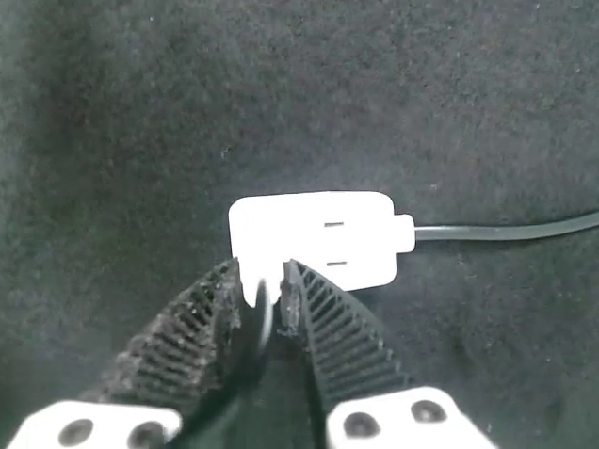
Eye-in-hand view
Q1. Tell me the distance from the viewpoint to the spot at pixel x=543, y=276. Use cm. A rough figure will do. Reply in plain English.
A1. The spot at pixel x=543, y=276 has a depth from the camera of 14 cm.

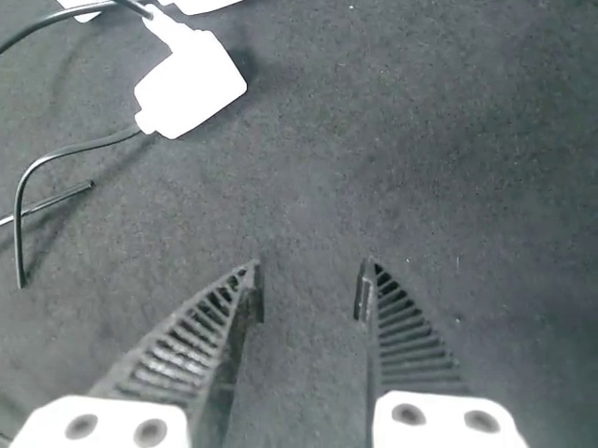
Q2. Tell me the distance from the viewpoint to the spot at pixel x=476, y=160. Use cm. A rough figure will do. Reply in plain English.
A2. The spot at pixel x=476, y=160 has a depth from the camera of 18 cm.

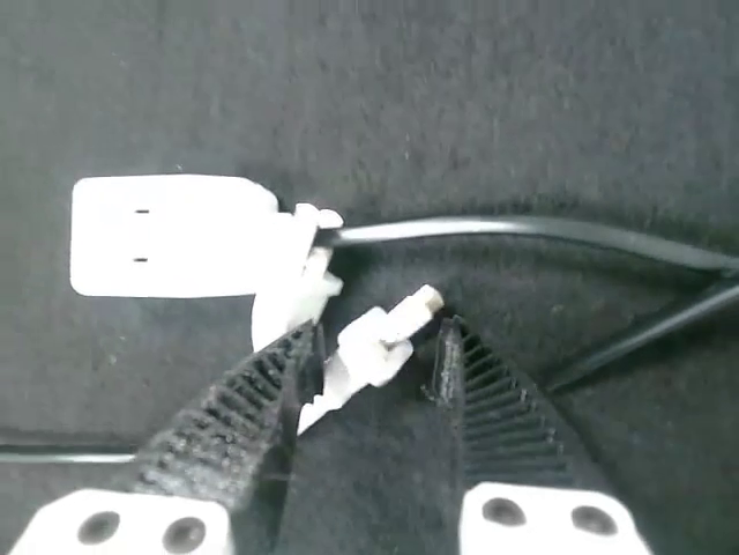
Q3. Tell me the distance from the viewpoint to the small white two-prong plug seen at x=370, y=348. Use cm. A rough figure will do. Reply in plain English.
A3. The small white two-prong plug seen at x=370, y=348 has a depth from the camera of 12 cm.

